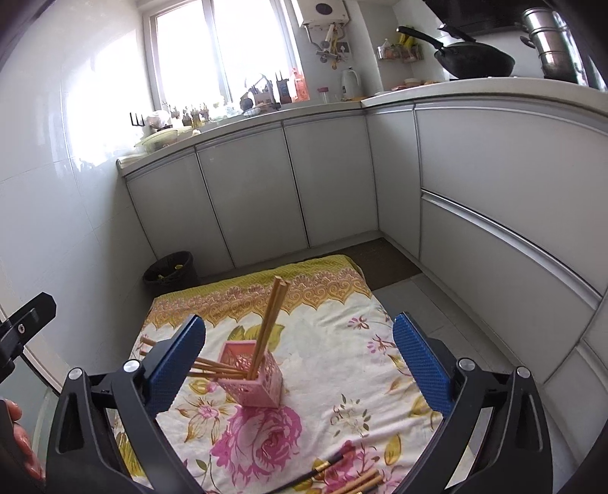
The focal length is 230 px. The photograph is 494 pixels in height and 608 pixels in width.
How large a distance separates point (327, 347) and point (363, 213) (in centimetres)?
92.2

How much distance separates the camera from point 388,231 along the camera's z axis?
3.811 feet

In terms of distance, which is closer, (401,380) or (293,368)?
(401,380)

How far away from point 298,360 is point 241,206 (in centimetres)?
82.3

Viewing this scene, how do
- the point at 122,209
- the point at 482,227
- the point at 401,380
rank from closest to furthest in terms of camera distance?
the point at 401,380
the point at 482,227
the point at 122,209

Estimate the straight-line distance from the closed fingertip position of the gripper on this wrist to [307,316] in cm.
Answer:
37.7

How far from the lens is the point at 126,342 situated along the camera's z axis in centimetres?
65.1

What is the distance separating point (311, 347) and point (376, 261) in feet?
2.727

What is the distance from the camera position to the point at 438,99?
0.493 metres

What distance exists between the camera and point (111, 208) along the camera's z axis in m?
0.749

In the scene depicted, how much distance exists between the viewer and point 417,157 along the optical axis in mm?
722

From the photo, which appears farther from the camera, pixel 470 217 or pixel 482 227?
pixel 470 217

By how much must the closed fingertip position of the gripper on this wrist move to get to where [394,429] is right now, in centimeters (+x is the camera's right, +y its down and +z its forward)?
(13.2, 21.4, 11.0)

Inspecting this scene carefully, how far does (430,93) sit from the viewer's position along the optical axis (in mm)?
491

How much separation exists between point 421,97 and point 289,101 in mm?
1044

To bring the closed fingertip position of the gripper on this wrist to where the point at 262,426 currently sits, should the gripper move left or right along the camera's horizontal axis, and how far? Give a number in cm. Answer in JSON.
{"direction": "left", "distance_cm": 5.9}

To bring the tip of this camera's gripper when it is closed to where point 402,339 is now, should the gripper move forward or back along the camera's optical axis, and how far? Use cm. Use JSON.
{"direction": "back", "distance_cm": 3.0}

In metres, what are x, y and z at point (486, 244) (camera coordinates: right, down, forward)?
(0.529, -0.021, 0.507)

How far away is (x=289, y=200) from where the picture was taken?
3.591 feet

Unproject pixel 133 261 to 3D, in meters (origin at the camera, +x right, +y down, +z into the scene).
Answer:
(-0.745, 0.044, 0.864)

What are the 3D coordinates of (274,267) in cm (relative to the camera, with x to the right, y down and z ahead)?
(-13.2, 8.4, 124.8)

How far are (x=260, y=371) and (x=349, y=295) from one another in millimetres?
294

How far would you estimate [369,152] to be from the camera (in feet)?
3.451

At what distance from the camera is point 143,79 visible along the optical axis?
105.0 cm

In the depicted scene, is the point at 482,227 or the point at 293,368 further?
the point at 482,227

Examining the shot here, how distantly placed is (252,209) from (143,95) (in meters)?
1.227

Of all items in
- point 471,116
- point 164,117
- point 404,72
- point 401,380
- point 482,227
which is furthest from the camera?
point 164,117
